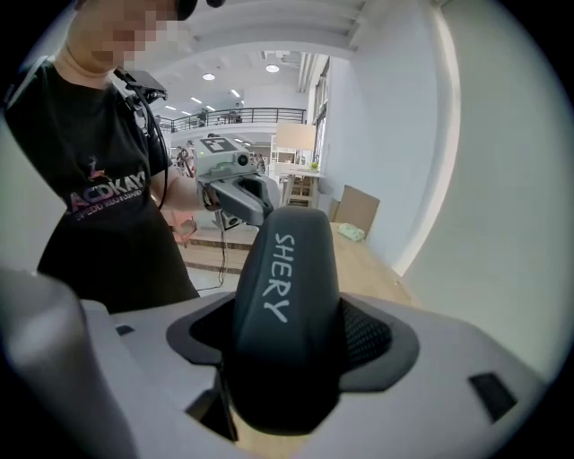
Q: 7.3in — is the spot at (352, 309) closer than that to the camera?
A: Yes
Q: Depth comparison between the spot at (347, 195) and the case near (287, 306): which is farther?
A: spot at (347, 195)
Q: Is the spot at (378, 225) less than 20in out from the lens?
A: No
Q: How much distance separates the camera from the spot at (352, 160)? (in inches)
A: 48
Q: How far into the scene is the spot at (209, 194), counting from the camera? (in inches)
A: 6
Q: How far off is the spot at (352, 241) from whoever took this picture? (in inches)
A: 32
